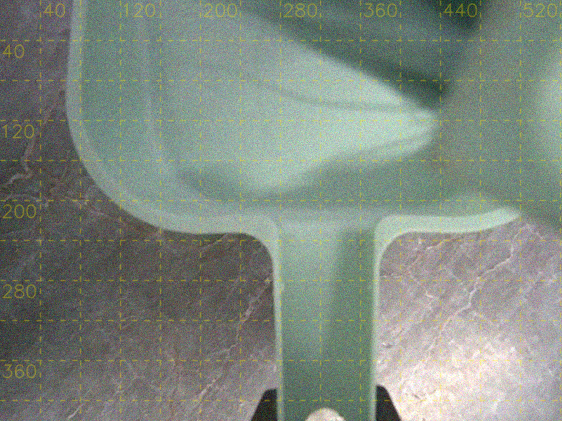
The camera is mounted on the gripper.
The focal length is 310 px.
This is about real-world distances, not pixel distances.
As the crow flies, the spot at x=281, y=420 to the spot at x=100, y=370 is 11.8 cm.
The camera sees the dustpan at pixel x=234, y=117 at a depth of 13.7 cm.
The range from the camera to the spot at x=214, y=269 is 14.6 cm.
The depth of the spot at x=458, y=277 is 13.3 cm.
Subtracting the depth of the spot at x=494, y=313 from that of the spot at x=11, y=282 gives 2.9 cm.
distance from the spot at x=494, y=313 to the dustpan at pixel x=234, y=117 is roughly 14.1 cm
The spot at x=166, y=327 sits 14.8 cm from the camera.
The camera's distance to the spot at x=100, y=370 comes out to 15.1 cm.
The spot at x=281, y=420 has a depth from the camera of 7.0 cm.
